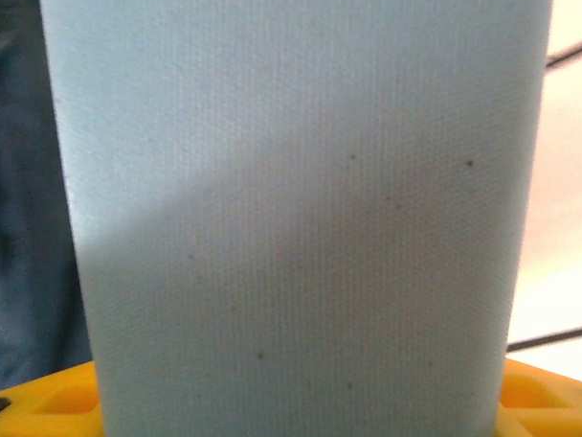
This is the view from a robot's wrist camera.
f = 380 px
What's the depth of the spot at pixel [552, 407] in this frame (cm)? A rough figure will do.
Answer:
6 centimeters
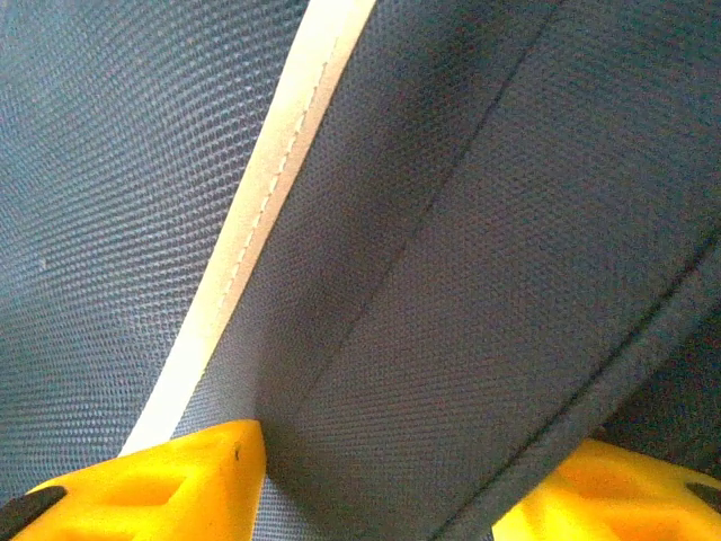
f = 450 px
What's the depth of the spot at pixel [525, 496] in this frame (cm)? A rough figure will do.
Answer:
7 centimeters
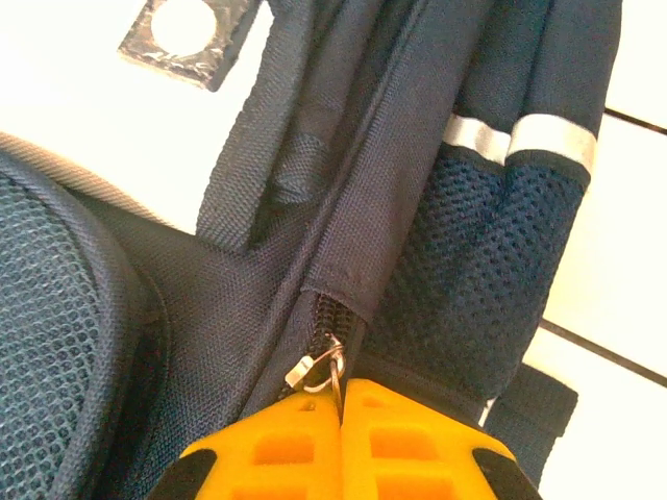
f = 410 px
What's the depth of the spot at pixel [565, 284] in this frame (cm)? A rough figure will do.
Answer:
16 centimeters
